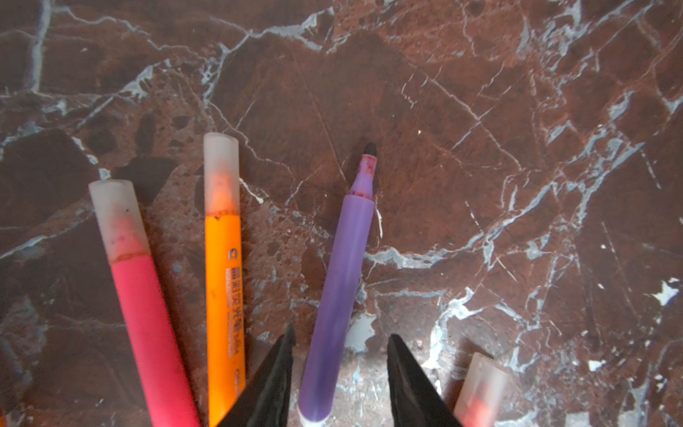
From the camera's viewpoint, should the purple pen near (326,353) be moved right or left to close the sideways gap to the pink pen near (117,212)?
=> left
Hit the pink pen near (117,212) sideways toward the farthest side edge of the frame. Which way is that, right or left?
=> right
Which side of the frame, right or left, would you cut away to lose the purple pen near (326,353) while keeping the orange pen near (221,147)?
=> right
In a right-to-left scan of the image, is the orange pen near (221,147) met after or before the midpoint?
=> after
If this photo were rotated 180 degrees, which would then sit nearer the bottom edge, the orange pen near (221,147) or the pink pen near (117,212)?
=> the orange pen
